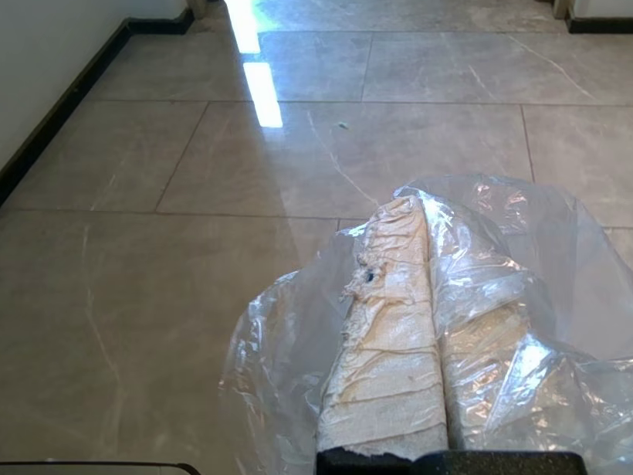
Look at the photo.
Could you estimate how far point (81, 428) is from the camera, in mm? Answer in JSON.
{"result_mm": 823}
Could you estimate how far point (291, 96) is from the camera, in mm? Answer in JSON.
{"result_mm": 1345}
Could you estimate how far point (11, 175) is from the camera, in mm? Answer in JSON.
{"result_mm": 1234}
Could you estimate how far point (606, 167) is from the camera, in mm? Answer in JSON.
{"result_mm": 1032}
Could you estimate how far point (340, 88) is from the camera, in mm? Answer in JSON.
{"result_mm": 1346}
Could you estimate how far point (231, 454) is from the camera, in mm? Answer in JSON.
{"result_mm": 758}
